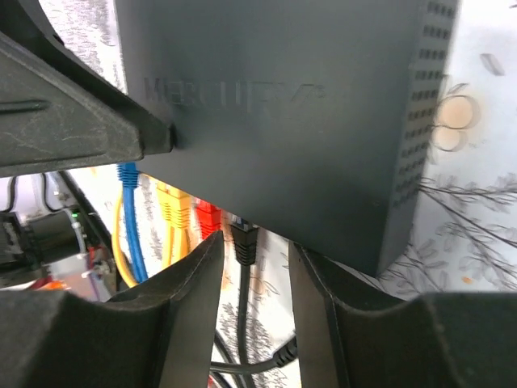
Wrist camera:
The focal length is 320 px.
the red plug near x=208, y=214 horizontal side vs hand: left
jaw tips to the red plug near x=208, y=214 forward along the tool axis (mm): 22
